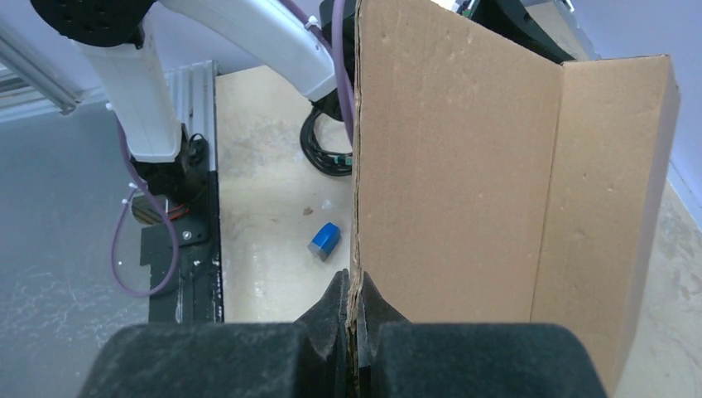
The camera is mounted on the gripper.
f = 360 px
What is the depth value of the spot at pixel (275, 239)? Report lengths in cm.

57.0 centimeters.

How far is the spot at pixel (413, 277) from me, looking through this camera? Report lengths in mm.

171 millimeters.

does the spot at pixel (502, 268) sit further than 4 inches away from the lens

Yes.

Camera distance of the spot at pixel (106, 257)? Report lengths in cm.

58.0 centimeters.

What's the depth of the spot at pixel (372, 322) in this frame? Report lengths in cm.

8.7 centimeters.

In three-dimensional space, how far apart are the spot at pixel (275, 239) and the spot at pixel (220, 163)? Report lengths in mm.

185 millimeters.

